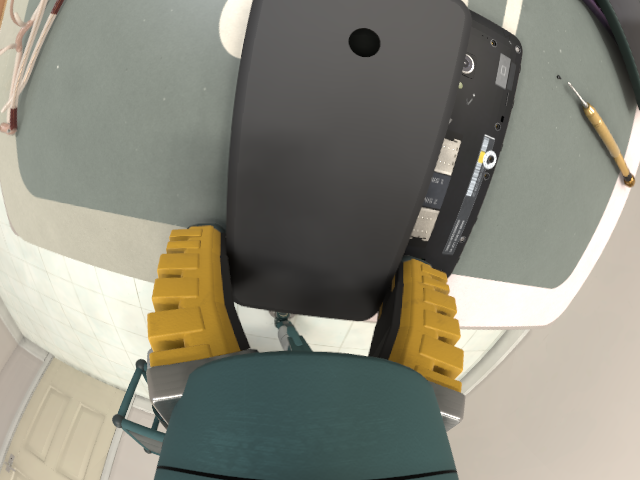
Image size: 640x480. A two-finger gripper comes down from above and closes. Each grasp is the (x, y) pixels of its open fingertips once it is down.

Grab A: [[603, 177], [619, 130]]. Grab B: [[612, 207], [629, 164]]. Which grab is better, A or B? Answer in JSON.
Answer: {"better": "A", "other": "off_balance"}

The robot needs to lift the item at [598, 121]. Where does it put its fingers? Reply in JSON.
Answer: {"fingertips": [[599, 158], [610, 125]]}

